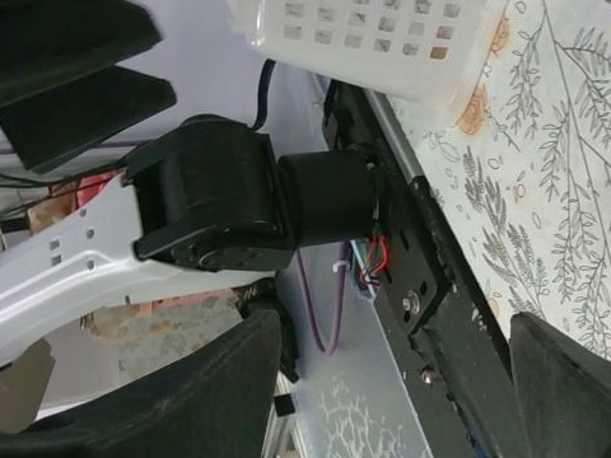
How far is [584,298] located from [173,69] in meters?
0.544

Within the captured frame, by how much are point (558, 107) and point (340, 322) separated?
13.10 inches

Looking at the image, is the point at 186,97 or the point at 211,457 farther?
the point at 186,97

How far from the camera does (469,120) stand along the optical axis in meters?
0.274

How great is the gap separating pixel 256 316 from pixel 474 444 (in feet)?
0.735

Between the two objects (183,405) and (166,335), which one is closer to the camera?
(183,405)

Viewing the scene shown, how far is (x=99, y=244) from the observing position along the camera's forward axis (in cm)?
34.7

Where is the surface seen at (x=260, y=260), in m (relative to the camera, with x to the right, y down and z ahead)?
(-0.026, 0.019, 0.344)

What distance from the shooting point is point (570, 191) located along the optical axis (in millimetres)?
210

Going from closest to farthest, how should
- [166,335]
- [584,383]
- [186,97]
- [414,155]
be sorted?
[584,383] < [414,155] < [186,97] < [166,335]

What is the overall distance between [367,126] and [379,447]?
26.4cm

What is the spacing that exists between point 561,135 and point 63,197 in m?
0.614

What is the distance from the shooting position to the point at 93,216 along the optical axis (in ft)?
1.168

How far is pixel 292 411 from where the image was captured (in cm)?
75.2

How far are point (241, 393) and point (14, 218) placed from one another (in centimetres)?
68.3

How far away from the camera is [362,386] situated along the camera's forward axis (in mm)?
473

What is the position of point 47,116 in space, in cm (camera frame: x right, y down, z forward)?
(-11.8, -5.2, 28.0)

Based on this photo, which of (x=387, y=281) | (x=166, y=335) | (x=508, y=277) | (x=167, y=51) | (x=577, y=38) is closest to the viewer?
(x=577, y=38)

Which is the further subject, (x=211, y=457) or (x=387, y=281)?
(x=387, y=281)

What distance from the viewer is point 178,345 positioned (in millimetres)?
2299

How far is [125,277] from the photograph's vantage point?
35.1cm

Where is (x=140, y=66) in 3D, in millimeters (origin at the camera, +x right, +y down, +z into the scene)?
(-172, -173, 633)

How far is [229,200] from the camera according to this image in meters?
0.320
